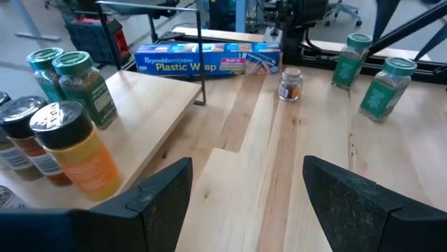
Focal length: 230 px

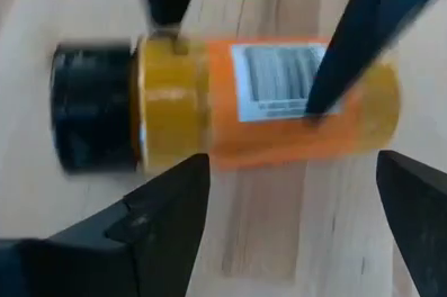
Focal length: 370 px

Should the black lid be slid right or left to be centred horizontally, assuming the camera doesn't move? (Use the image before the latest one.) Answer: right
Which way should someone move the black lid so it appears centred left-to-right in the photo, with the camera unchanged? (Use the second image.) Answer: right
